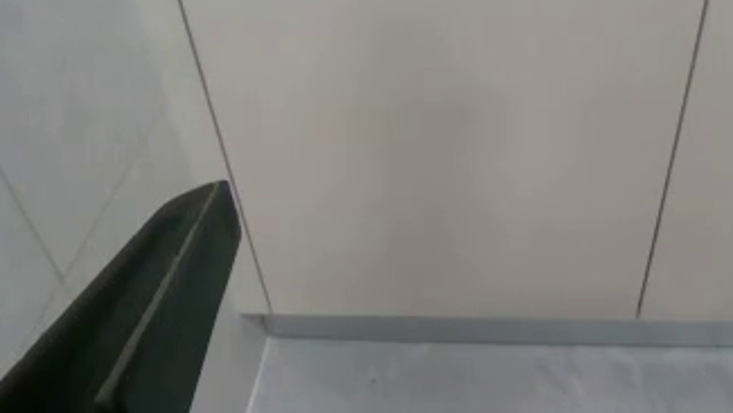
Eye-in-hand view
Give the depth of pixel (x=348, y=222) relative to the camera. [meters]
0.647 meters, roughly.

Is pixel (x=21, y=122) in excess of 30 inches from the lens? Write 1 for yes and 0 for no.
0

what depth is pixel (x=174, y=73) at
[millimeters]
576 millimeters, roughly.

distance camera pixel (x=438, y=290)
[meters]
Close to 0.686 meters.

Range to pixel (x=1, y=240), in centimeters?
Its depth is about 44.1 centimeters.

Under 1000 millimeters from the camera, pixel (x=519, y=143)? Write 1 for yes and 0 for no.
1

